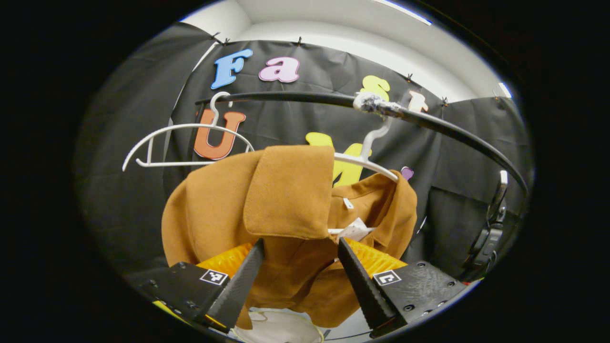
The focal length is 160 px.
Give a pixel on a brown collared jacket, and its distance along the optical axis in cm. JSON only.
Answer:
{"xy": [267, 209], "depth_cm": 10.3}

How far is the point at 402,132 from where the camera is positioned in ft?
1.935

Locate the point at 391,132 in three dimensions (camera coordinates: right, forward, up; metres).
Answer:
(0.405, 0.594, 0.218)

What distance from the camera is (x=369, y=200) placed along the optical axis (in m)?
0.168

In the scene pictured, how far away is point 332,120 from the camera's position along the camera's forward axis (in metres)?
0.625

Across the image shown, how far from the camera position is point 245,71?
593mm

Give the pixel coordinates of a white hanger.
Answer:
[364,162]

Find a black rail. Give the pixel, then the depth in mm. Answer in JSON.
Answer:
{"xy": [429, 124], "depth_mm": 106}

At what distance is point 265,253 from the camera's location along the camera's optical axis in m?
0.124

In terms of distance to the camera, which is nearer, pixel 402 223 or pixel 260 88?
pixel 402 223

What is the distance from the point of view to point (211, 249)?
0.099 m

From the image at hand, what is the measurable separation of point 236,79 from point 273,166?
82.5cm

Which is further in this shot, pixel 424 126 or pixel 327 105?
pixel 327 105

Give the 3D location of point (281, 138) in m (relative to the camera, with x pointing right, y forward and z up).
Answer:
(-0.103, 0.644, 0.176)

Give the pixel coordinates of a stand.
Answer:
(491, 228)

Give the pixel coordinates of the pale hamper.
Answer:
(279, 328)

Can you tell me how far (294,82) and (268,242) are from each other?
2.471ft

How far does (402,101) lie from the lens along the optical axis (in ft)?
1.872

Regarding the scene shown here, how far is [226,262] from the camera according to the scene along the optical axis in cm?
8.1

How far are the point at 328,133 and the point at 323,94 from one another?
0.494 meters

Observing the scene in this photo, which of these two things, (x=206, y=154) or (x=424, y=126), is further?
(x=206, y=154)

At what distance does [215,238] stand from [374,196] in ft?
0.585
